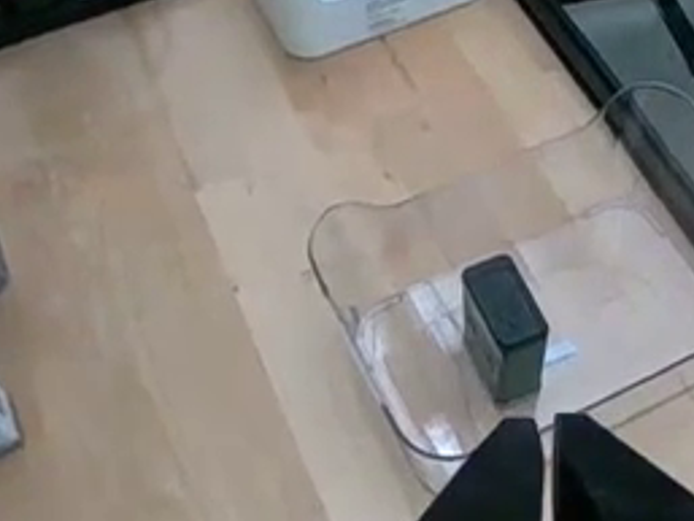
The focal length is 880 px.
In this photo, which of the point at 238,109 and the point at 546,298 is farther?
the point at 238,109

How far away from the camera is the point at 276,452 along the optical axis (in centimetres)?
54.6

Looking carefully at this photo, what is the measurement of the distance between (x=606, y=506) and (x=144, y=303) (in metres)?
0.564

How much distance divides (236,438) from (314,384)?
0.194 feet

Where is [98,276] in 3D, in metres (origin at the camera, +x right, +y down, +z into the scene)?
(-0.170, 0.012, 0.633)

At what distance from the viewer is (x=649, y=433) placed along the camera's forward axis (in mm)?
519

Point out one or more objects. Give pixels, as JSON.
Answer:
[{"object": "clear tray", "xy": [671, 268]}]

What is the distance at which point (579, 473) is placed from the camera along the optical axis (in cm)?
8.3

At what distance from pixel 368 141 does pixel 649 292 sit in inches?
9.40

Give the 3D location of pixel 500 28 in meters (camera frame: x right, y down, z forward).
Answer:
(0.128, -0.191, 0.717)

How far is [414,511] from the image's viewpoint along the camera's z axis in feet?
1.688

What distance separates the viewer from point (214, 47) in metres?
0.741

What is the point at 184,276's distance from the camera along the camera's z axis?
0.624 metres

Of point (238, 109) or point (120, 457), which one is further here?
point (238, 109)

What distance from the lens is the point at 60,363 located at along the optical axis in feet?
1.967

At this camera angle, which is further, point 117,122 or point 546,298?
point 117,122

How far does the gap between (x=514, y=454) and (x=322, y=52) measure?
654mm

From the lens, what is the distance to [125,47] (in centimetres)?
75.2
